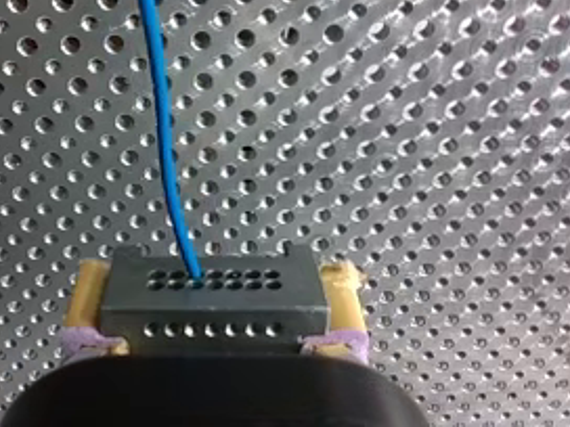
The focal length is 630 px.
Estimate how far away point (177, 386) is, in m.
0.078
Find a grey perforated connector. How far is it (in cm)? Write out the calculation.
Pixel: (212, 291)
Edge pixels: (97, 298), (325, 298)
Span in the image = 325 − 97 = 228 px
Actual span ≈ 4.2 cm
Distance = focal length × actual span / span in the image = 630 × 4.2 / 228 = 11.6 cm
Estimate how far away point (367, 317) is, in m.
0.376
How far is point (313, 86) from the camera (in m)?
0.298
